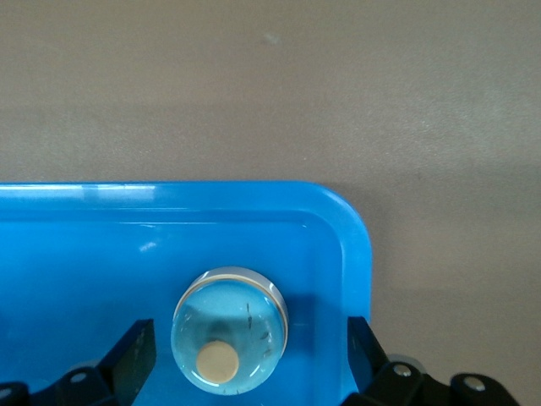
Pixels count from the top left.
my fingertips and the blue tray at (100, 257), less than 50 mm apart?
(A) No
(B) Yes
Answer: A
